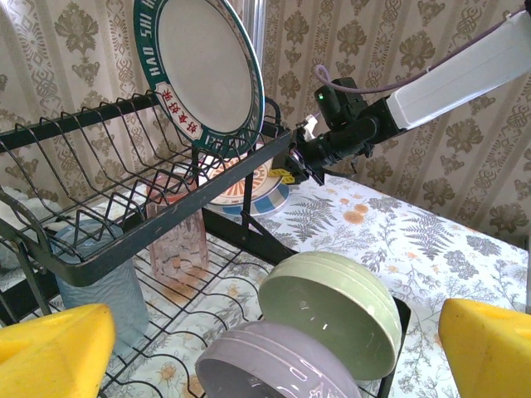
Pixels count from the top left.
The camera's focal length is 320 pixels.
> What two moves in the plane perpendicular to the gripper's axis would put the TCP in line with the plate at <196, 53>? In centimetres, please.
It's 8.2 cm left and 6.2 cm up.
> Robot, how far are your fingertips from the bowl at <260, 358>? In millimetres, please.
Close to 156 mm.
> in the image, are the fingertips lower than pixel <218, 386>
No.
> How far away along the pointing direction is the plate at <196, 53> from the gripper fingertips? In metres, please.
0.317 m along the approach axis.
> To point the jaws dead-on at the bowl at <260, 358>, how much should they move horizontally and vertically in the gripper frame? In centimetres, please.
Move 0.7 cm left and 13.0 cm down.
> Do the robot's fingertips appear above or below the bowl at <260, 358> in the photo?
The robot's fingertips appear above the bowl at <260, 358> in the photo.
